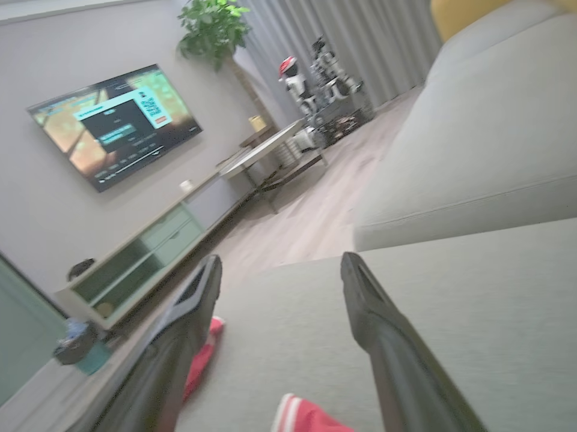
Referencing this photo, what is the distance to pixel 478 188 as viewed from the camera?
485mm

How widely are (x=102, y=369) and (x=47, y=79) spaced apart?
215.5 cm

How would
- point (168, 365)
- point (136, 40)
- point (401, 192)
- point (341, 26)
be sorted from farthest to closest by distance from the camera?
point (341, 26) → point (136, 40) → point (401, 192) → point (168, 365)

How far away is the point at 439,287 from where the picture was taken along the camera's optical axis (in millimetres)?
306

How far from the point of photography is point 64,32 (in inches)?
93.36

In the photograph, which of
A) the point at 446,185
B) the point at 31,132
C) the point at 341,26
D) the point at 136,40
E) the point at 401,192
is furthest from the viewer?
the point at 341,26

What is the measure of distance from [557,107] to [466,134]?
0.467 feet

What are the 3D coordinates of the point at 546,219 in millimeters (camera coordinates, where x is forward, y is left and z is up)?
(422, -364, -6)

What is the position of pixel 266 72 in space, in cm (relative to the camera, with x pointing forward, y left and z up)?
(408.3, 29.7, 190.9)

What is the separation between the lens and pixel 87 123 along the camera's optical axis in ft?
7.394

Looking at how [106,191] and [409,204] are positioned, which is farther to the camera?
[106,191]

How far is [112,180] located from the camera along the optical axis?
2.288m

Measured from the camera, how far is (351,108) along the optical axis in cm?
330.5

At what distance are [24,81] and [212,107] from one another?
1660mm

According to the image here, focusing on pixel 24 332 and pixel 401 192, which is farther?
pixel 24 332

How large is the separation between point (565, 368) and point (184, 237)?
7.734 ft

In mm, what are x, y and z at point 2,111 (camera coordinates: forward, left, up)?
(1948, 1962, 727)

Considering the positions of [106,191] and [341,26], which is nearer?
[106,191]

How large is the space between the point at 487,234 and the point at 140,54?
10.997 feet

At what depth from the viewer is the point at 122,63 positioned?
8.807 feet

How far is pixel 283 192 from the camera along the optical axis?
9.001ft

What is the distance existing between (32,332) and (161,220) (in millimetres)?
1327

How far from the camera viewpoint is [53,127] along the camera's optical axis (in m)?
2.078
